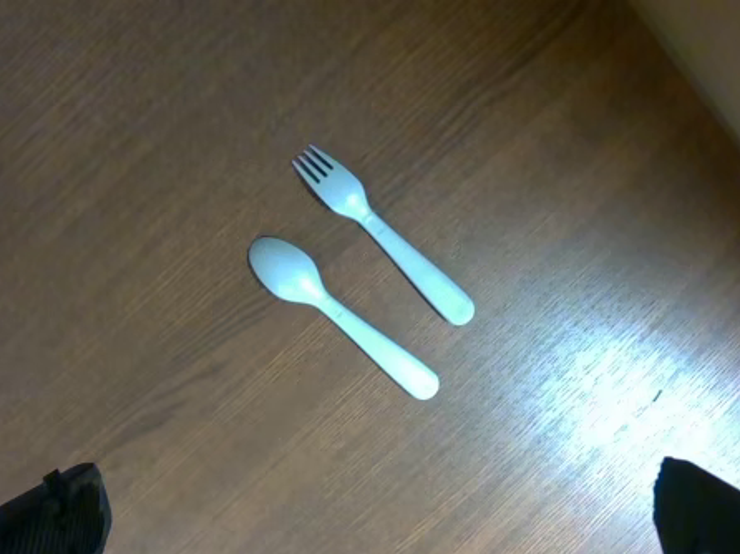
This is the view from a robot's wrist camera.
Suppose you tipped the photo onto its side so its top edge faced right. Which of the white spoon at pixel x=284, y=267 or the fork at pixel x=326, y=174 would sit nearer the right edge? the fork
In pixel coordinates where y counts downward from the top row, which of the fork at pixel x=326, y=174 or the white spoon at pixel x=284, y=267 has the larger y value? the white spoon
